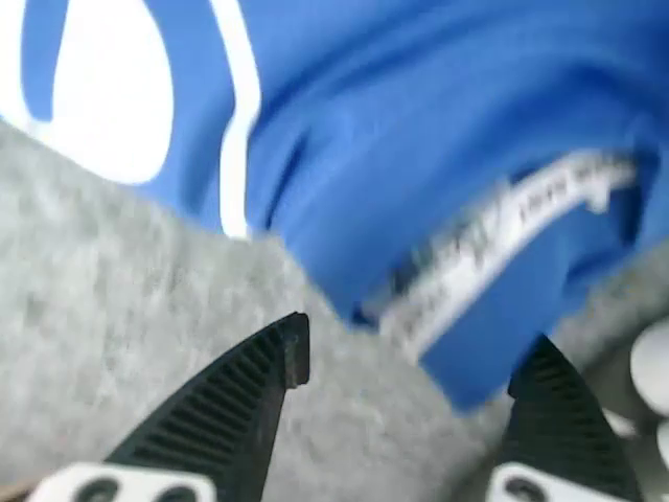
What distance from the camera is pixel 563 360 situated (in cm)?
10.7

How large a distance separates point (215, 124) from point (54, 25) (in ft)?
0.139

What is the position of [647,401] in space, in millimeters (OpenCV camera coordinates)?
(86, 42, 134)

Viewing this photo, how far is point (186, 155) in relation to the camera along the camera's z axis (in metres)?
0.123

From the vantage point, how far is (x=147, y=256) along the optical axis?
0.470 feet

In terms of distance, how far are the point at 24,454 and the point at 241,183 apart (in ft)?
0.559

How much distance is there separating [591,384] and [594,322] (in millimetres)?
20

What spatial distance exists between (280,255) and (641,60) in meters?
0.100

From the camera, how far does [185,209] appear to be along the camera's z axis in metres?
0.131

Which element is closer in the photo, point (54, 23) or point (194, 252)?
point (54, 23)

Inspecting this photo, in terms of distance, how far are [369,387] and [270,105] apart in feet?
0.325

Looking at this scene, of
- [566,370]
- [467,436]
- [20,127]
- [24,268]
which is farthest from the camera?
[467,436]

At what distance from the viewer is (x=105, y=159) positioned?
12.7 cm

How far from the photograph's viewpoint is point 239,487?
82 millimetres

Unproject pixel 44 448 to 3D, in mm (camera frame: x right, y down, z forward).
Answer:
(-126, 82, 197)

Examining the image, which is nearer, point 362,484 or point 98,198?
point 98,198

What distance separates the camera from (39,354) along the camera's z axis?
0.554 feet

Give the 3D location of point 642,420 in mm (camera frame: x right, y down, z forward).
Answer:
(86, 49, 136)

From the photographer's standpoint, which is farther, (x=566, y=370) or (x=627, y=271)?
(x=627, y=271)

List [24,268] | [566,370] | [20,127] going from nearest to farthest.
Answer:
[566,370], [20,127], [24,268]

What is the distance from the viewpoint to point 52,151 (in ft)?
0.420

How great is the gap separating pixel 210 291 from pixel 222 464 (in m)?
0.074

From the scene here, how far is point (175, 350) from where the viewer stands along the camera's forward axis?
162mm
